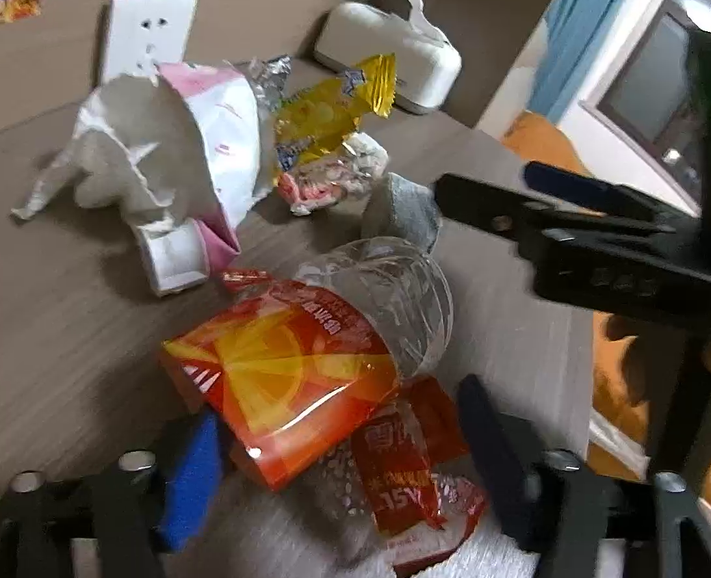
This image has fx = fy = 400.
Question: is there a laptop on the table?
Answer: no, there's no laptop on the table.

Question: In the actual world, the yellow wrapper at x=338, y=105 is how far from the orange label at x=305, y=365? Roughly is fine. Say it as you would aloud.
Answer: One hundred thirty-seven millimetres

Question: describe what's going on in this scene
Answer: a bunch of rubbish, including torn paper, crumpled wrappers and a clear plastic piece with an orange and red label, is piled on a grey wood-look tabletop. black gripper parts show at the bottom and right. behind the pile there's a white tissue or wipes container, a wall outlet and a bit of blue curtain.

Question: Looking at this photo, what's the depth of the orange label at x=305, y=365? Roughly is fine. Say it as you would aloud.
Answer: One hundred twelve millimetres

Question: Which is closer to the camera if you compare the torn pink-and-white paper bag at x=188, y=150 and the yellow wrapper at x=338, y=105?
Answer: The torn pink-and-white paper bag

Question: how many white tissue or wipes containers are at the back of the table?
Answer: there's one white container at the back.

